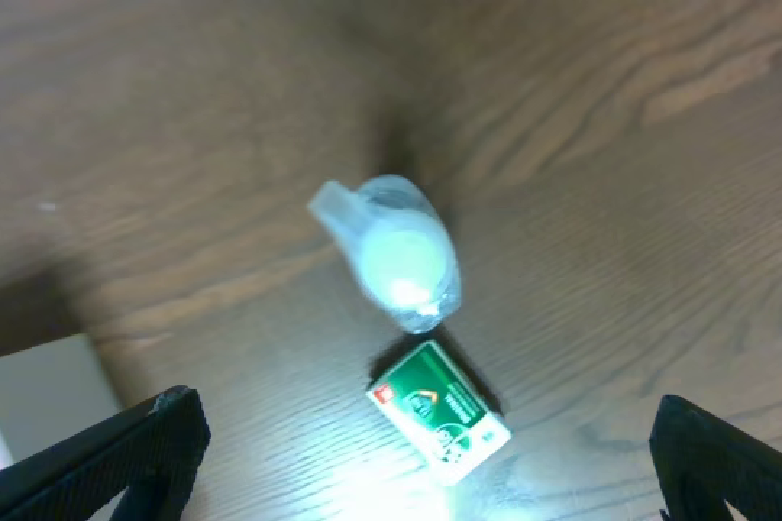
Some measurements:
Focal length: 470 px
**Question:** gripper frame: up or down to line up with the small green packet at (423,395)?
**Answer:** down

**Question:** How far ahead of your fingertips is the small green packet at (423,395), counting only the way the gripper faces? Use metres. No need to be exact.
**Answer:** 0.17 metres

